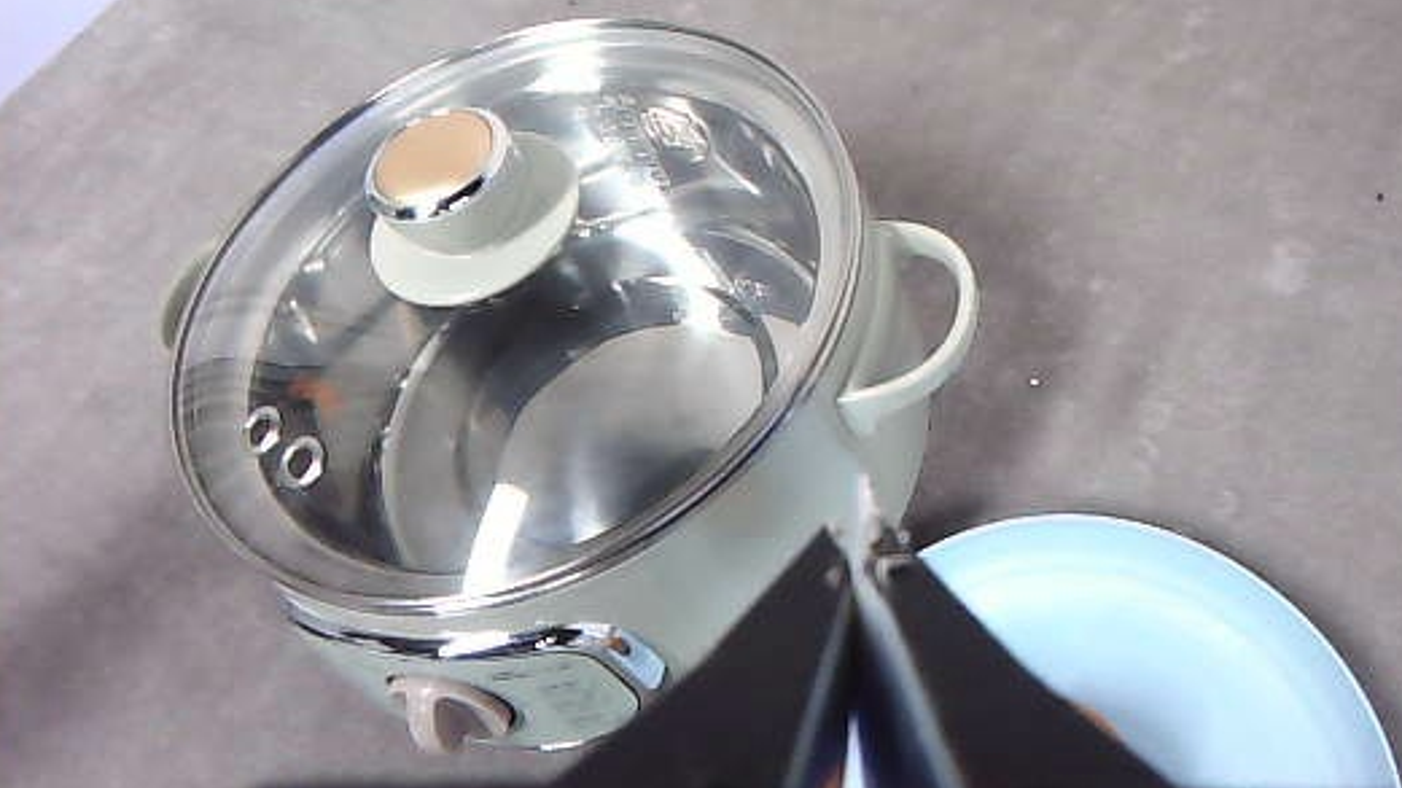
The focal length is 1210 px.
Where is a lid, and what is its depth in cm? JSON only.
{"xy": [474, 216], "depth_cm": 35.5}
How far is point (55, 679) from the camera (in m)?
0.512
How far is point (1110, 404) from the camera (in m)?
0.488
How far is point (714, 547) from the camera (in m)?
0.360
